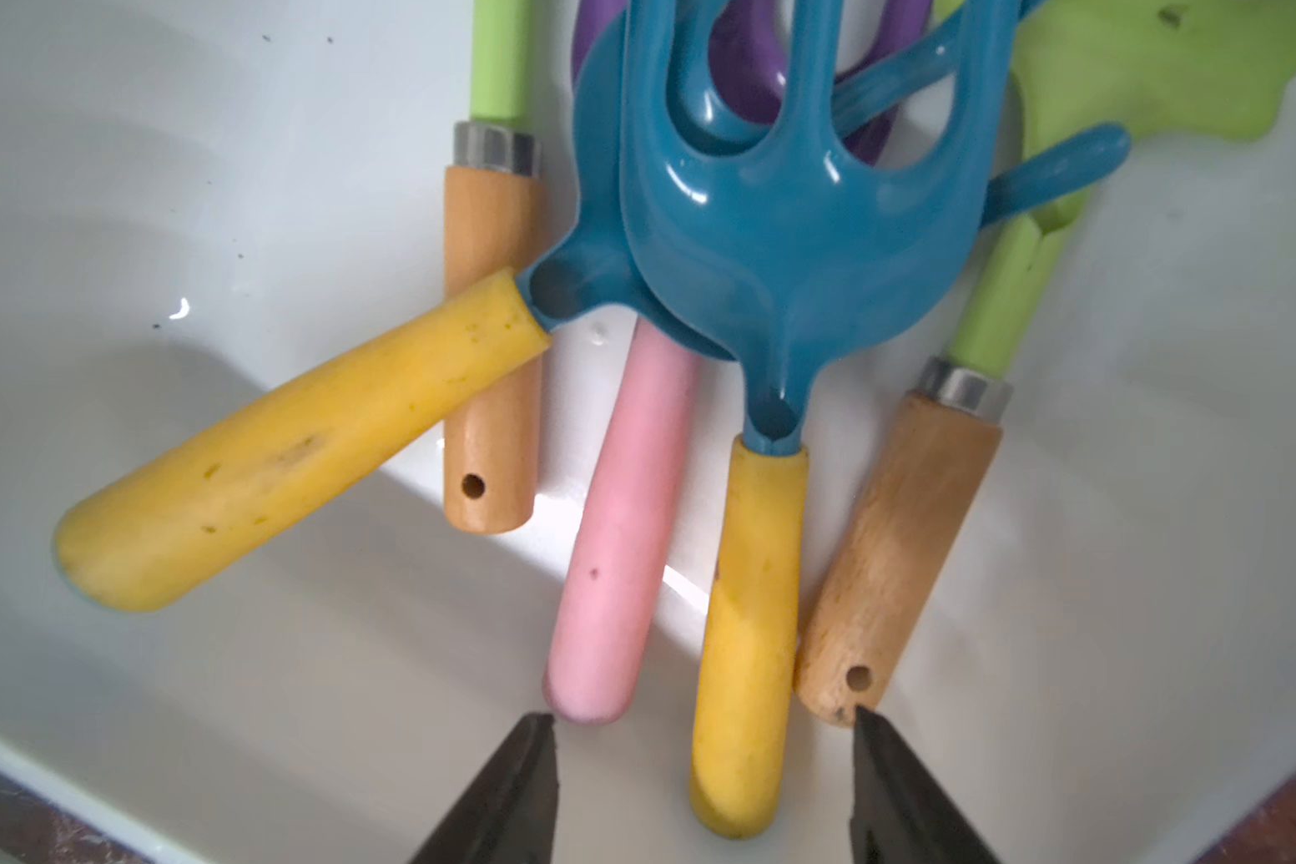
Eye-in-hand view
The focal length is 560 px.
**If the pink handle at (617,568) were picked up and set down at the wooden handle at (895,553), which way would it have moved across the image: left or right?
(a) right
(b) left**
(a)

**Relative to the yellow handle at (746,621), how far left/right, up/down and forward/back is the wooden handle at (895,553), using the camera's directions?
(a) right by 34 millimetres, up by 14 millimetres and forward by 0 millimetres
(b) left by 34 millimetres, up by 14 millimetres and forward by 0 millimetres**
(a)

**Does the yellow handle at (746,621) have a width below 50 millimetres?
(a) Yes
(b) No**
(a)

